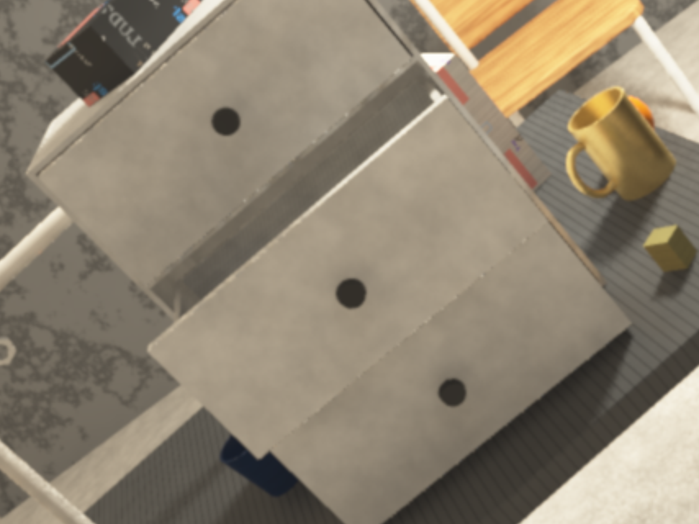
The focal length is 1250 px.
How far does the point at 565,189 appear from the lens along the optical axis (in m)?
1.59

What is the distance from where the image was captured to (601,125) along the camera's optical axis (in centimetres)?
138.5

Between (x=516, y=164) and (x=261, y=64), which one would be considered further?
(x=516, y=164)

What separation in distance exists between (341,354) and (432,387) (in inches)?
4.73

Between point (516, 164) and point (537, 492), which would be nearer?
point (537, 492)

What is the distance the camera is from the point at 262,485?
1.48m

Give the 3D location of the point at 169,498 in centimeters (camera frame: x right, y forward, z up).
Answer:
(-24.8, 171.9, -32.5)

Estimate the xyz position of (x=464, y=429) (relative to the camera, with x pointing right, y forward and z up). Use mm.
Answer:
(114, 1236, -167)

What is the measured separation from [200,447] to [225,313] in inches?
27.70

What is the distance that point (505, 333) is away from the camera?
1206mm

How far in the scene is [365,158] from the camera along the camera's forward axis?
132.5 centimetres

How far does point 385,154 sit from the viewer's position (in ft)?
3.57

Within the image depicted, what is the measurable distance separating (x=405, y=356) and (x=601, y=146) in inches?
14.78

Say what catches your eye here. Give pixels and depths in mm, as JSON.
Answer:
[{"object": "block", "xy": [670, 248], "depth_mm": 1232}, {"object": "box", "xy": [133, 23], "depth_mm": 1239}, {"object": "mug", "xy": [619, 146], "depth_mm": 1395}]

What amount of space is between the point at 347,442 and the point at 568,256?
0.928 ft

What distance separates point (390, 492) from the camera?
1249mm

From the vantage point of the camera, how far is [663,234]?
1.24 metres
